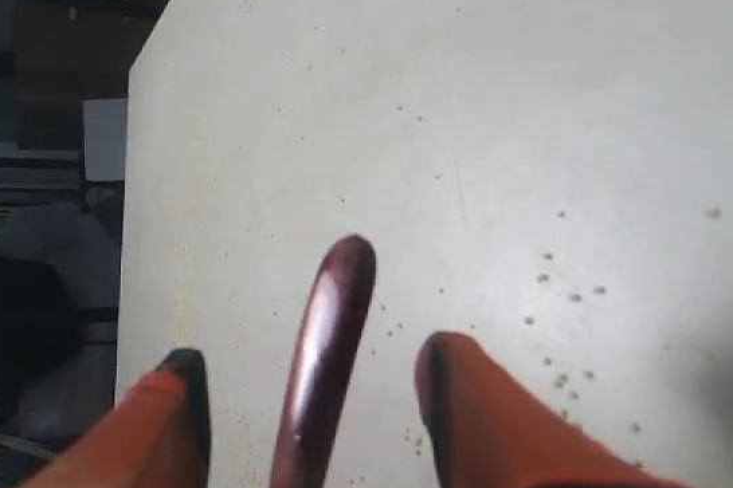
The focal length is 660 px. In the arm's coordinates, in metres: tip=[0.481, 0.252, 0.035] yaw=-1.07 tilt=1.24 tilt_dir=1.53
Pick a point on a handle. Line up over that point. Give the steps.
Handle: pixel (333, 295)
Where the gripper would land: (320, 400)
Offset right in the image ≈ 0.007 m
Offset up in the image ≈ 0.019 m
Image right, in the arm's axes = (cos(yaw), sin(yaw)) = (cos(-1.07), sin(-1.07)) = (0.480, -0.877)
Image up, in the arm's axes = (-sin(yaw), cos(yaw)) = (0.877, 0.480)
Move = offset right · image right + offset up · image up = 0.007 · (0.480, -0.877) + 0.019 · (0.877, 0.480) = (0.020, 0.003) m
Goal = tip + move = (0.481, 0.252) + (0.020, 0.003) = (0.501, 0.255) m
Distance to move = √(0.020² + 0.003²) = 0.02022 m
Already lined up (within 0.02 m)? 0.02022 ≥ 0.02, so no
